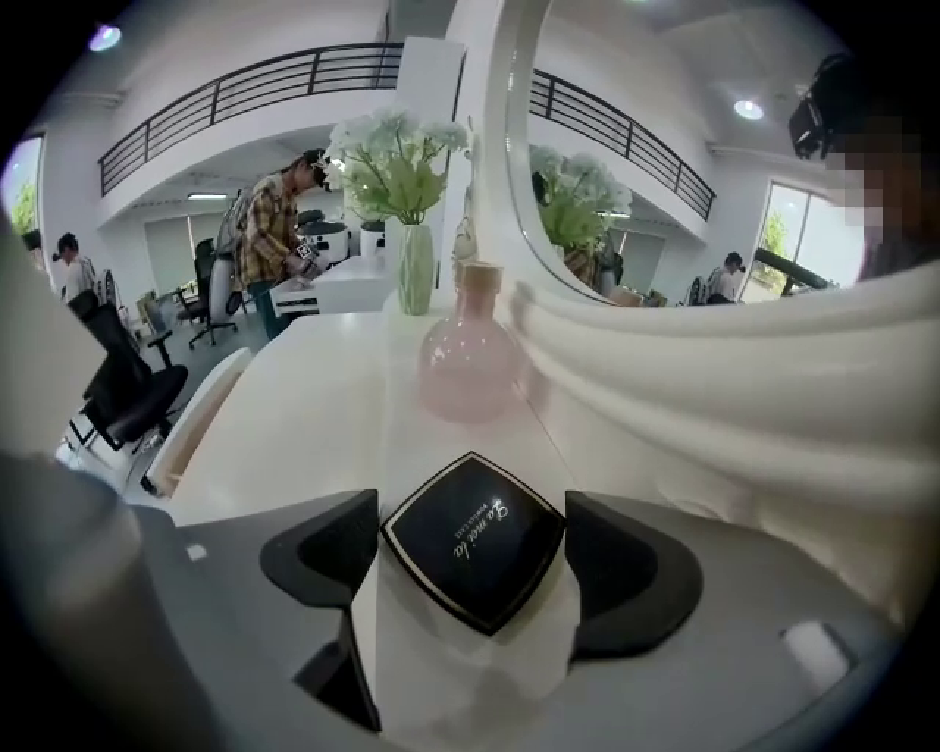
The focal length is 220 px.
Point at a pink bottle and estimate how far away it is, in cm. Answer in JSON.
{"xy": [467, 359], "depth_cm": 15.7}
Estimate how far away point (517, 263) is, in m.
0.187
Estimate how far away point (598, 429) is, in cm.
11.4
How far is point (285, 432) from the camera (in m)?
0.237
